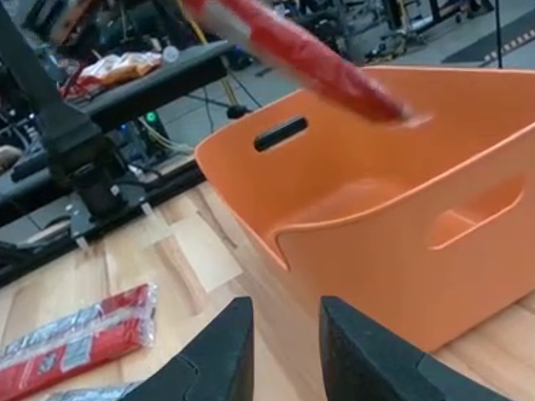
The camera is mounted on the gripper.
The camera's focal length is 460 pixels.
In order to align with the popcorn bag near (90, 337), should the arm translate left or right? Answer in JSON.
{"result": "left"}
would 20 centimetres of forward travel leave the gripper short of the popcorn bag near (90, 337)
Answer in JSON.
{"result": true}
